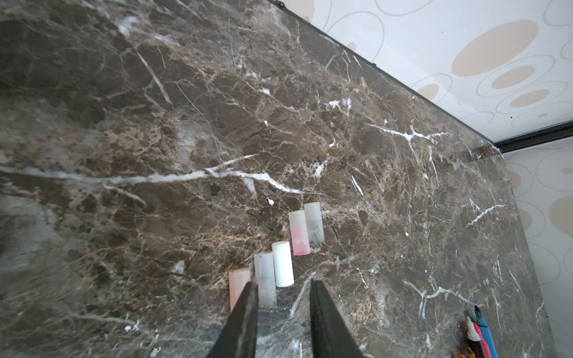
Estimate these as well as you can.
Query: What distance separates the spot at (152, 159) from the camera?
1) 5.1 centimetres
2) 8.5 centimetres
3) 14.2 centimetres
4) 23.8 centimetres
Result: 3) 14.2 centimetres
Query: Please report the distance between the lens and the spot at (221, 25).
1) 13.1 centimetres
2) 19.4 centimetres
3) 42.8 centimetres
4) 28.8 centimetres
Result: 2) 19.4 centimetres
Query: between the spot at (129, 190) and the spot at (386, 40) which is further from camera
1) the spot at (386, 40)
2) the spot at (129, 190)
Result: 1) the spot at (386, 40)
